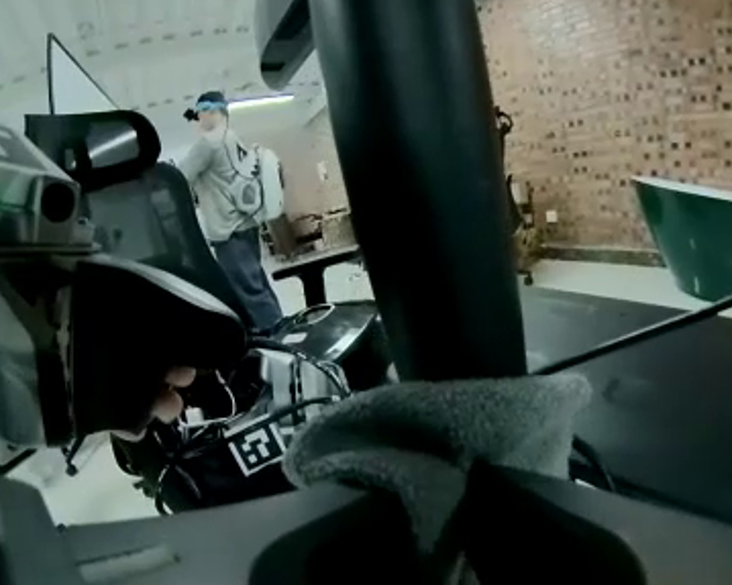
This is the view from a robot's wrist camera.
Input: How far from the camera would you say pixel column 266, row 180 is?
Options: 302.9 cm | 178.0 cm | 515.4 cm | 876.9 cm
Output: 178.0 cm
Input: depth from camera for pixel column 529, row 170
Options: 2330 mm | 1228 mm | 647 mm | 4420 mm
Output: 2330 mm
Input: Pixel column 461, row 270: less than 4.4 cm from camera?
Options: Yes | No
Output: No
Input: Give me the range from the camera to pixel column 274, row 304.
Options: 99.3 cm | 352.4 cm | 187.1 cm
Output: 187.1 cm
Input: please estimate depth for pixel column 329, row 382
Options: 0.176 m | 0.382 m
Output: 0.382 m
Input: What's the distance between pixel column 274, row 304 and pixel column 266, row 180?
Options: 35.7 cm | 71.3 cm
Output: 71.3 cm
